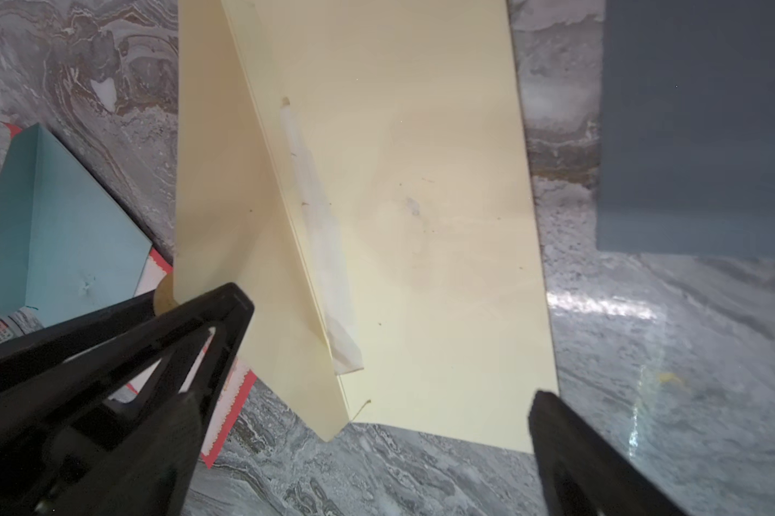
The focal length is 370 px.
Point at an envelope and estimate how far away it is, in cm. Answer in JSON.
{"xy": [354, 199], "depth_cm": 16.5}
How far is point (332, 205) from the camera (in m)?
0.171
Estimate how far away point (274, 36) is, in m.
0.155
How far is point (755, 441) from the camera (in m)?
0.129
